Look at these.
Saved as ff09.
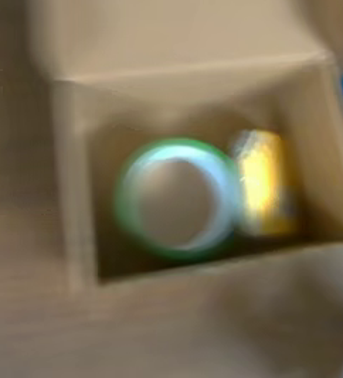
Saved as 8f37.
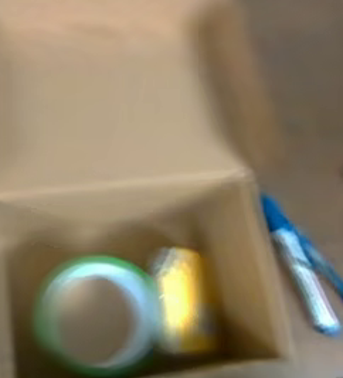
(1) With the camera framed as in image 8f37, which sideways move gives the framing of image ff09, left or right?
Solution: left
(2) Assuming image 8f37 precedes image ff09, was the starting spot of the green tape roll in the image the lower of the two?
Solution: yes
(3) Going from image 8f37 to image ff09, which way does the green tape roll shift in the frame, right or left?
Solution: right
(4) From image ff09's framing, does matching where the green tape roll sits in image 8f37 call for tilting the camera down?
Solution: no
